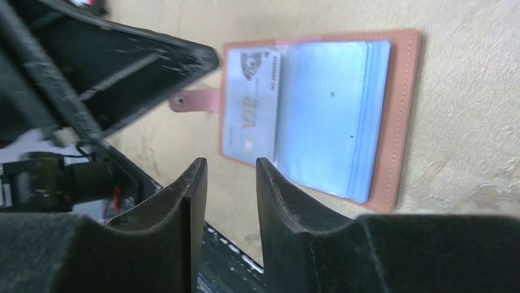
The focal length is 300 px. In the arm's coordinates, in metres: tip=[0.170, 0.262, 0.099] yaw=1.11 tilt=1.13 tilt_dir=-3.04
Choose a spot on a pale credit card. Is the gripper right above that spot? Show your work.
Pale credit card: at (253, 62)
Where the gripper would land: (320, 153)
Gap right in the image ≈ -0.062 m
Gap up in the image ≈ 0.071 m
Image right, in the arm's axes = (cos(yaw), sin(yaw)) = (cos(1.11), sin(1.11)) = (0.445, 0.896)
Image up, in the arm's axes = (-sin(yaw), cos(yaw)) = (-0.896, 0.445)
Move = gap right * image right + gap up * image up = -0.062 * (0.445, 0.896) + 0.071 * (-0.896, 0.445) = (-0.091, -0.024) m
Target = tip + move = (0.170, 0.262) + (-0.091, -0.024) = (0.079, 0.238) m
Length of the move = sqrt((-0.091)^2 + (-0.024)^2) = 0.094 m
Lined up (within 0.02 m)? 0.094 >= 0.02, so no
